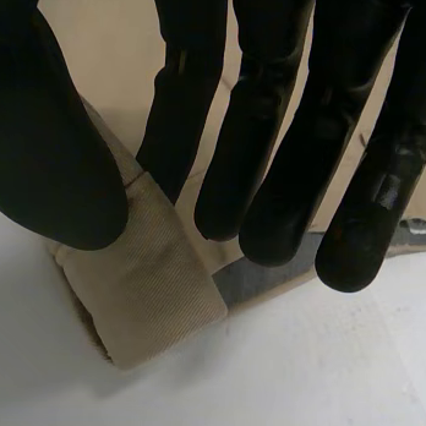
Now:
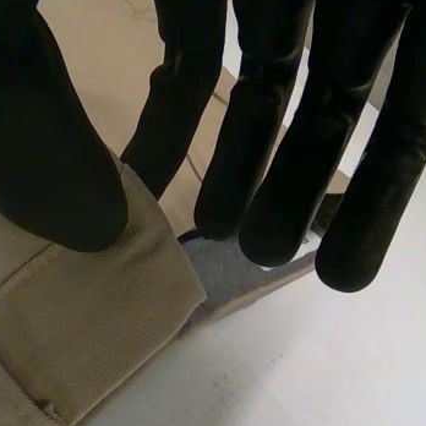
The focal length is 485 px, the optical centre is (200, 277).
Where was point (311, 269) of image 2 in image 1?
out of view
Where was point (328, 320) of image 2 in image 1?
out of view
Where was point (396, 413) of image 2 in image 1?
out of view
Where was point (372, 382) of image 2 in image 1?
out of view
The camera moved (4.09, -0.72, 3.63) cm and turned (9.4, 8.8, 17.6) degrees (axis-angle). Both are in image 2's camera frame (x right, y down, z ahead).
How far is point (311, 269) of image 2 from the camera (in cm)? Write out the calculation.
In image 1: out of view, so can't triangulate
Depth ≈ 30.6 cm
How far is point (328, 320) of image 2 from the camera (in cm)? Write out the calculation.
In image 1: out of view, so can't triangulate
Depth ≈ 28.2 cm
